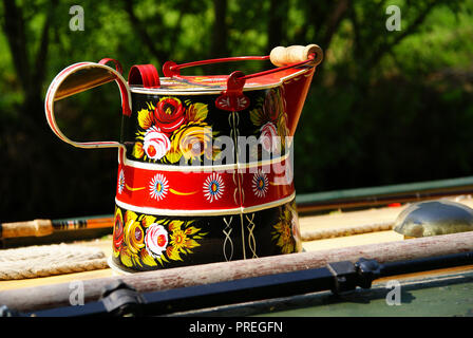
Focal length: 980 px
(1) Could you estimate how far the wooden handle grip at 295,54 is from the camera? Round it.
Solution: 1.4 meters
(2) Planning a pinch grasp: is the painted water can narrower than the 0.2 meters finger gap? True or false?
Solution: false
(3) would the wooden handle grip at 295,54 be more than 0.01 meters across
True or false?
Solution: true
